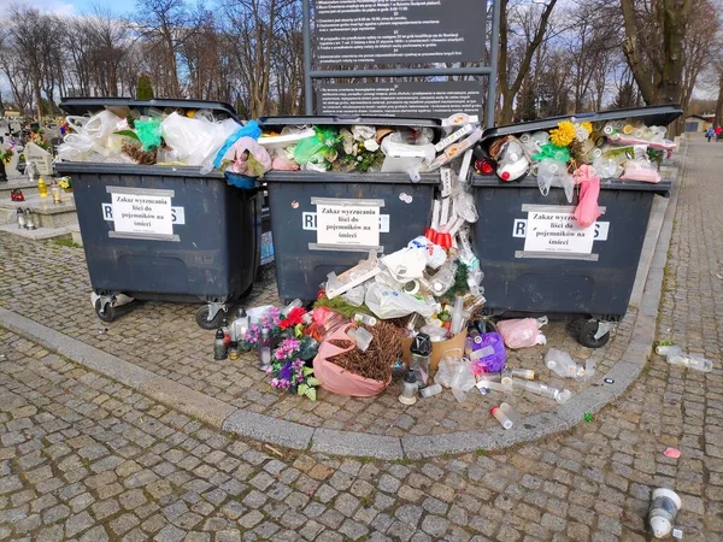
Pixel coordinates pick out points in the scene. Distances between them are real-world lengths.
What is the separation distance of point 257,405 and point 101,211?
2.04m

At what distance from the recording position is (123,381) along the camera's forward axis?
10.7 feet

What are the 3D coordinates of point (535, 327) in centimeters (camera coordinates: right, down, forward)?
(128, 41, 370)

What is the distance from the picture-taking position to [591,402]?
302 centimetres

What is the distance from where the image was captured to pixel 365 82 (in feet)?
16.3

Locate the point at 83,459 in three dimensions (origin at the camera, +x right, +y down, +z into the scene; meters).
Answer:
(-1.38, 0.94, 2.52)

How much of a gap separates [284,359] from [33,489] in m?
1.44

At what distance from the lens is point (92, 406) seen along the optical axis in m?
3.00

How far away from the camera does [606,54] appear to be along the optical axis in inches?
1051

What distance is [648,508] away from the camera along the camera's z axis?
2242 millimetres

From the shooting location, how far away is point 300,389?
3072 mm

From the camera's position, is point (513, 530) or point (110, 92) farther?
point (110, 92)

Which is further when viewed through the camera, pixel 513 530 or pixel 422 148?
pixel 422 148

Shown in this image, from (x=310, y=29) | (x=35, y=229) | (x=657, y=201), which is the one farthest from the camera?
(x=657, y=201)

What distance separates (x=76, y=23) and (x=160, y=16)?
2612 centimetres

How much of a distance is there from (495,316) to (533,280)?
0.44m

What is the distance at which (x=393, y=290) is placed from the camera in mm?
3289

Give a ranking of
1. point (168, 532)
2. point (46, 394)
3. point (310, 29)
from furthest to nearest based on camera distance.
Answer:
1. point (310, 29)
2. point (46, 394)
3. point (168, 532)

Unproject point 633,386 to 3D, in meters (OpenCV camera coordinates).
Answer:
(1.79, 0.76, 3.32)

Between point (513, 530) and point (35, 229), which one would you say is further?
point (35, 229)

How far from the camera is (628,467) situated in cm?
251

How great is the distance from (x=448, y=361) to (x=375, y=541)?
1.45 m

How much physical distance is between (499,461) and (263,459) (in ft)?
3.93
